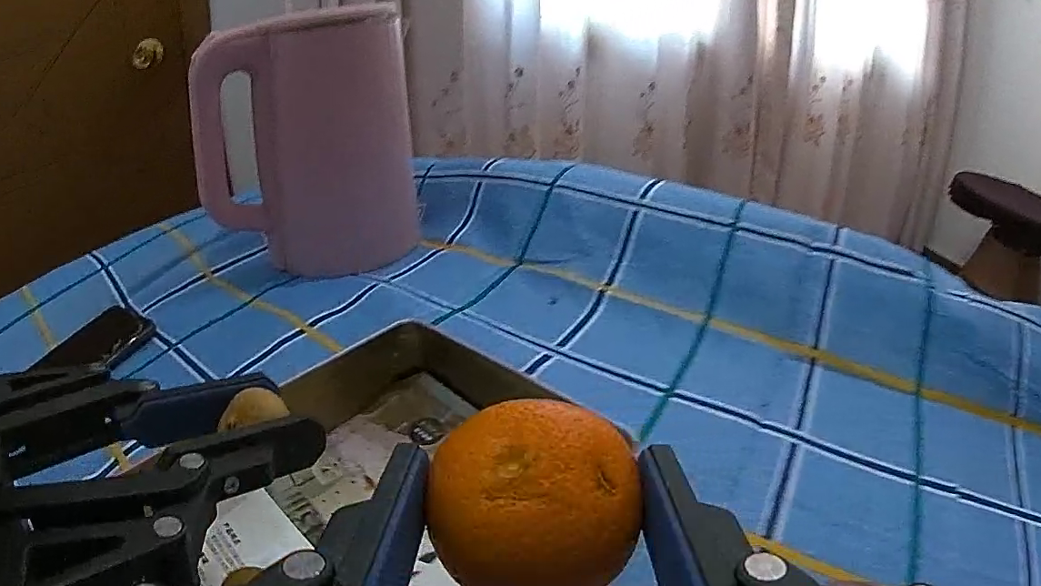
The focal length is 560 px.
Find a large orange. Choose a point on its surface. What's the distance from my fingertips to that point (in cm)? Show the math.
Where the fingertips would meet: at (533, 467), depth ~ 12.9 cm
Large orange: at (535, 502), depth ~ 9.7 cm
Forward = object depth - fingertip depth = 9.7 - 12.9 = -3.2 cm
Right of the fingertips ~ 0.0 cm
Down from the fingertips ~ -0.2 cm
Distance = sqrt(forward**2 + right**2 + down**2) = sqrt((-3.2)**2 + 0.0**2 + (-0.2)**2) = 3.2 cm
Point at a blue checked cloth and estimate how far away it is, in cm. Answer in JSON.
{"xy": [884, 419], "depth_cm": 27.7}
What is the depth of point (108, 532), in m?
0.091
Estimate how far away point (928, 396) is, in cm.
28.6
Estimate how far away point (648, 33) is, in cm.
112.7
